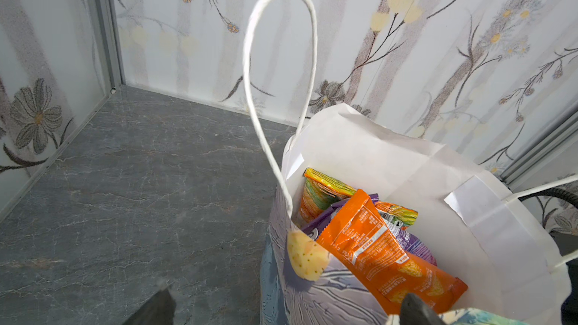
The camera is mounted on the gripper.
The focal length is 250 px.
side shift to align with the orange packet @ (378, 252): right 0.082 metres
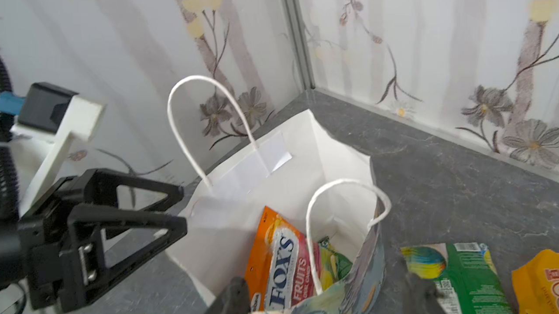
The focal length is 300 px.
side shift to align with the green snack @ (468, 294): right 0.203 metres
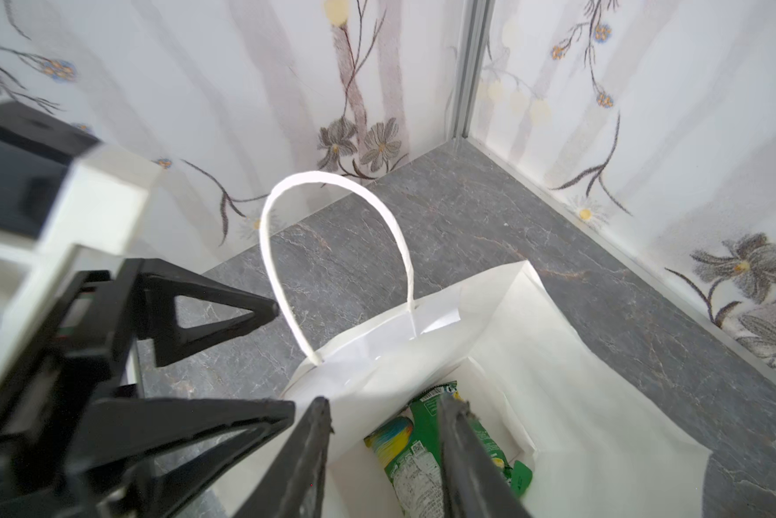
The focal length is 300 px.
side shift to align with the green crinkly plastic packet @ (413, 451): right 0.037 metres
